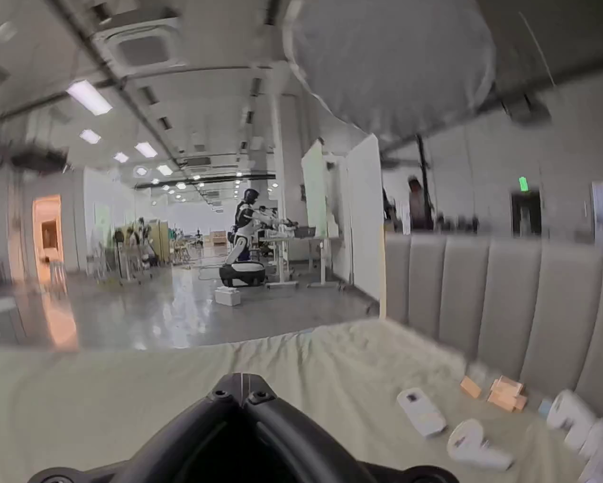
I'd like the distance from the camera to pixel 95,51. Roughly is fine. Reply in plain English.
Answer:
About 239 centimeters from the camera.
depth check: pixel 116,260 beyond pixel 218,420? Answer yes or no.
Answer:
yes
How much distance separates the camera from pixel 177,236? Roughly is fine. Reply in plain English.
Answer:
Maybe 639 centimeters.
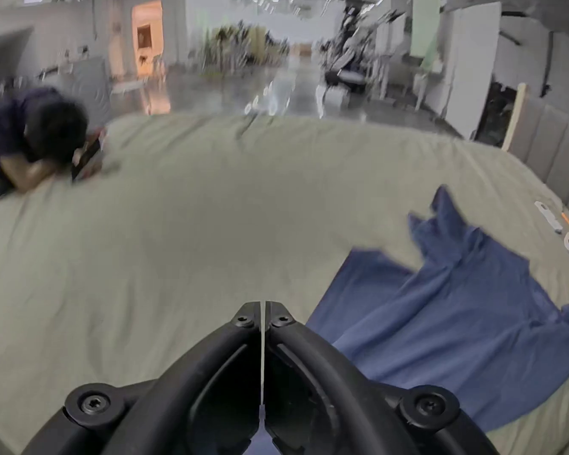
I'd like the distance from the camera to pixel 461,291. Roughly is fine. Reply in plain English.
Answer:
About 32 centimeters from the camera.
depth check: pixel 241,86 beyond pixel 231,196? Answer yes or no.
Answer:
yes
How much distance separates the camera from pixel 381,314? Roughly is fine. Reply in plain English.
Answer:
Maybe 29 centimeters.
